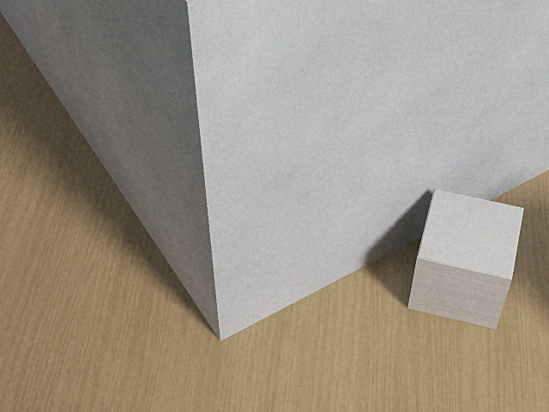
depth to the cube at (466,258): 470 mm.
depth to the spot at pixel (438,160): 490 mm.
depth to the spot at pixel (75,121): 593 mm.
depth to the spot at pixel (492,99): 479 mm.
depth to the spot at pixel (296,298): 509 mm.
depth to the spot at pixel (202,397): 475 mm.
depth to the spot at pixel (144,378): 482 mm.
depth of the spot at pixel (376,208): 489 mm.
